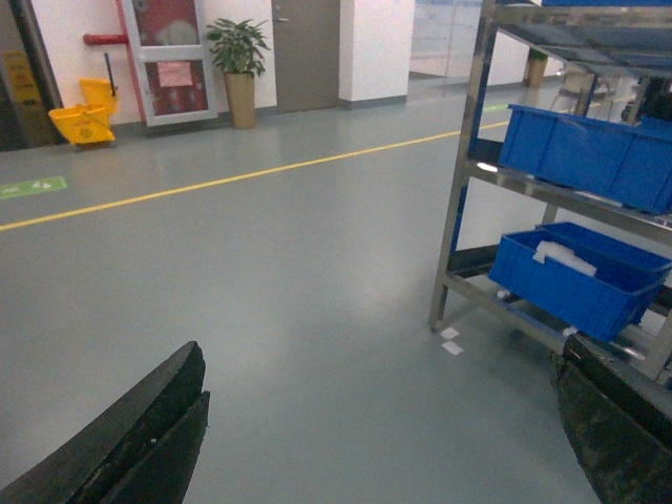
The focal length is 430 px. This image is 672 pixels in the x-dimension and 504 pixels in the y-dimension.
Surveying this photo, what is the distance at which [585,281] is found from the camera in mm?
1238

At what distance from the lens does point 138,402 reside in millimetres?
76

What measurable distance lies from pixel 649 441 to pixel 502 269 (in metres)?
1.45

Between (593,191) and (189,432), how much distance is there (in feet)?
3.96

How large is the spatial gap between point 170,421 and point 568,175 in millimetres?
1238

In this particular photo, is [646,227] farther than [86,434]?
Yes

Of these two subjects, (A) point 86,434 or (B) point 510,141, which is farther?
(B) point 510,141

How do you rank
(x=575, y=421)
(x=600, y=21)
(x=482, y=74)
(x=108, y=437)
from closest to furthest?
(x=108, y=437)
(x=575, y=421)
(x=600, y=21)
(x=482, y=74)

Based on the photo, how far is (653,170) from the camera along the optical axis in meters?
0.97

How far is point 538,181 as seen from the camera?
1166 mm

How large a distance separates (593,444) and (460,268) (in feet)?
5.08

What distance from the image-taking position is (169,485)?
8.3 centimetres

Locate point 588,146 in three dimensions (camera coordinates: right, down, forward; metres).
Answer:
(0.613, -0.294, 1.074)

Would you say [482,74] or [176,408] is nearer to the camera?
[176,408]

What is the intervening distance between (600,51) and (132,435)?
4.917 ft

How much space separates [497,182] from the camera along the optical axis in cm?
122.2

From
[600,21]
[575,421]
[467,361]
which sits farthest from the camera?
[467,361]

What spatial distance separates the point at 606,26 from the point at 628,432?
3.744 ft

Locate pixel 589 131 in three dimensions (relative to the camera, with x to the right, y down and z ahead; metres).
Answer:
(0.612, -0.329, 1.066)

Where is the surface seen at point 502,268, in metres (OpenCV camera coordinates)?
(0.528, 0.022, 1.442)

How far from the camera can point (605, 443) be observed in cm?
8.4

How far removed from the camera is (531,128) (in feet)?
3.87

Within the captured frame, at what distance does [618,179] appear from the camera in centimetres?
102.9
